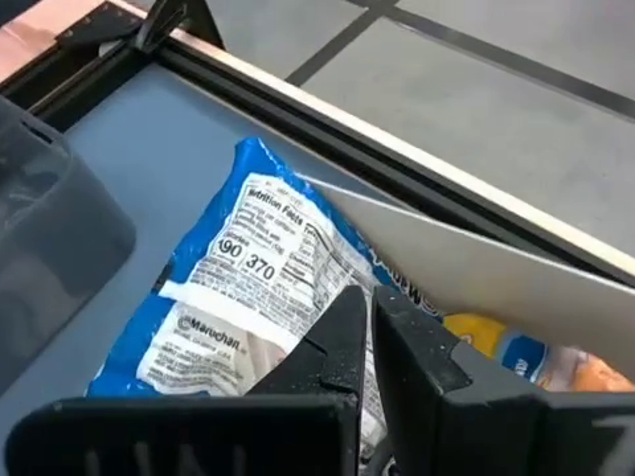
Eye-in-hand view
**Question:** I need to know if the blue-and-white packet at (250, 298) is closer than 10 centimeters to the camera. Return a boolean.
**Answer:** false

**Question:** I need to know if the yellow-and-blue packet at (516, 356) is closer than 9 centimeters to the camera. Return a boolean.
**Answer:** false

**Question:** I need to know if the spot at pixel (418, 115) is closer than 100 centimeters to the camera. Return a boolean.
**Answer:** false

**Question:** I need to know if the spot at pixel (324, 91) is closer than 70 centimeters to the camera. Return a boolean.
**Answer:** false

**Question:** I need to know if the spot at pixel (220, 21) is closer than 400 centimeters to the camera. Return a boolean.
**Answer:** true

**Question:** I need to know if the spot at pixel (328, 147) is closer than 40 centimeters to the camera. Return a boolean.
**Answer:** true

